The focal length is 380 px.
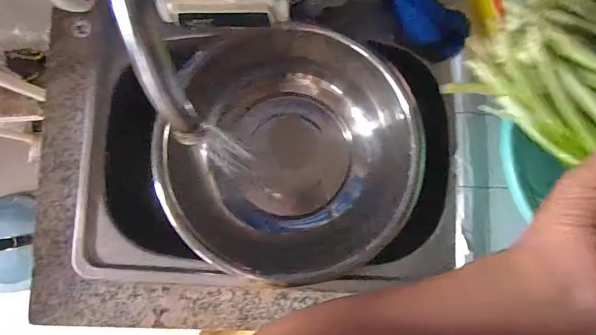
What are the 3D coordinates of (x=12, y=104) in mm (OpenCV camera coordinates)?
(-565, -124, 708)

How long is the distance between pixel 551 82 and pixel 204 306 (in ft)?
1.485

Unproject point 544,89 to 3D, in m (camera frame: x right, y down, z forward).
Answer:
(0.158, -0.051, 0.250)

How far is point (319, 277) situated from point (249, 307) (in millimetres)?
101

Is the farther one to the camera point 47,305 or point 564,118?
point 47,305

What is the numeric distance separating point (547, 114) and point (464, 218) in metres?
0.278

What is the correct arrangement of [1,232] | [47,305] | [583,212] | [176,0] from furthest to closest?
[1,232]
[47,305]
[176,0]
[583,212]

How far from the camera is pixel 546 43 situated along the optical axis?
9.45 inches

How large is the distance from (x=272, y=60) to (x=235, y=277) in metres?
0.320

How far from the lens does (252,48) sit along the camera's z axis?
0.547m

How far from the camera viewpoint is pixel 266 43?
547mm

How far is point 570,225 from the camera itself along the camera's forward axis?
22.8 centimetres

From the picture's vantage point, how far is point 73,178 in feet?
1.654

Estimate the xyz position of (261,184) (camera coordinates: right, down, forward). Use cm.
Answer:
(-6.4, 2.8, 63.7)

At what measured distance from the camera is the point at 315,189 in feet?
2.153

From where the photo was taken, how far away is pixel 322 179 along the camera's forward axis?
653 mm

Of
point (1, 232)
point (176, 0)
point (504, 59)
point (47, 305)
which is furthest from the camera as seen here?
point (1, 232)

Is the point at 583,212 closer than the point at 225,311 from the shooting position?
Yes

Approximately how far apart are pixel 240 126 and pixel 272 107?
61 millimetres

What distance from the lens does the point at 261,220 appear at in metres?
0.518

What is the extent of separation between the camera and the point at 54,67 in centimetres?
51.5

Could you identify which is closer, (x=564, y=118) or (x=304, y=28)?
(x=564, y=118)

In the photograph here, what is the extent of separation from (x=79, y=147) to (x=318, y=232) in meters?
0.358
